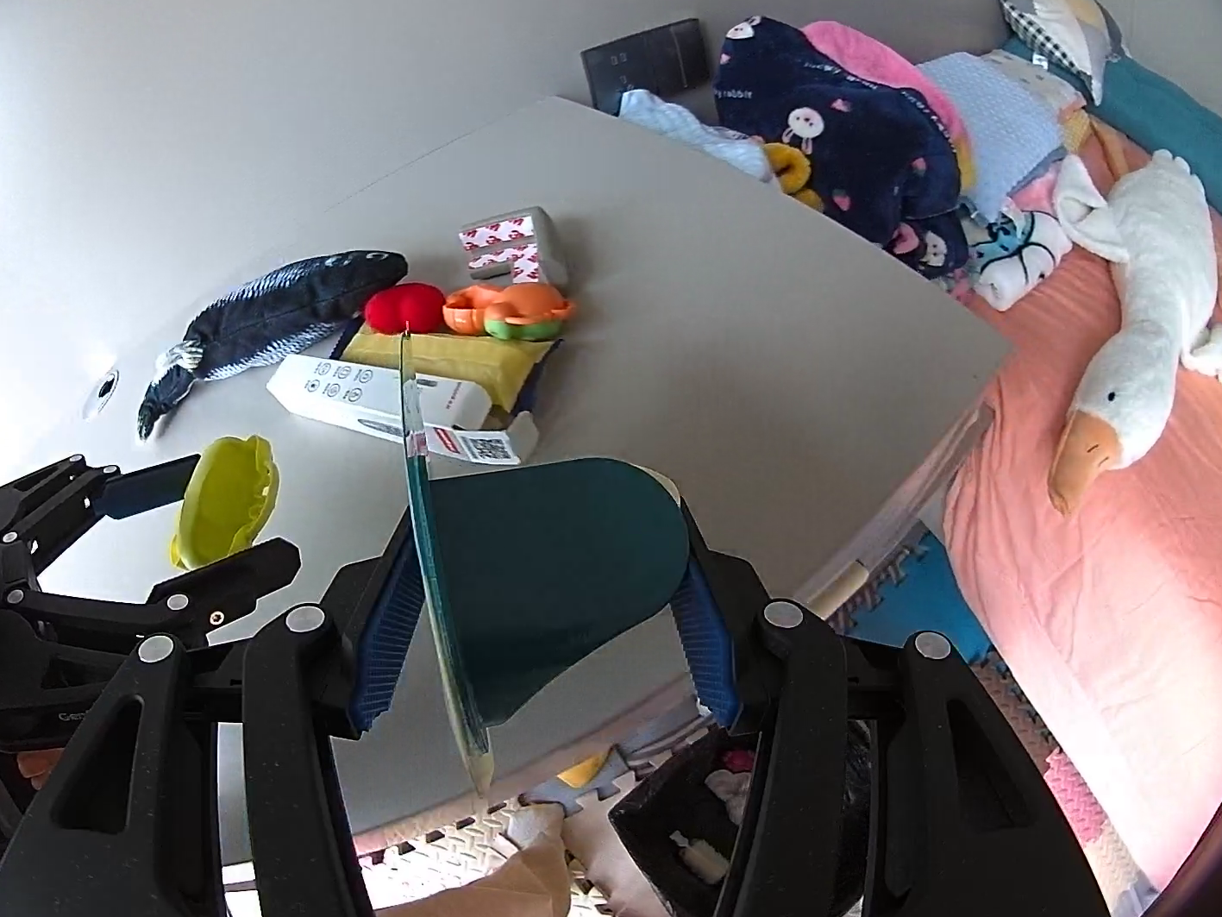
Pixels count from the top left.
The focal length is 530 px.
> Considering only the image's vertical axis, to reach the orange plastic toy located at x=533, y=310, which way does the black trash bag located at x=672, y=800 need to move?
up
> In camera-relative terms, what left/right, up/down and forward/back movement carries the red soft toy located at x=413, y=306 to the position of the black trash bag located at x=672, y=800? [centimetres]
25.3 to the right, 63.2 down, 26.6 forward
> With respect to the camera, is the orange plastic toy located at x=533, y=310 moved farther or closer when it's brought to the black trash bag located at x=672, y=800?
farther
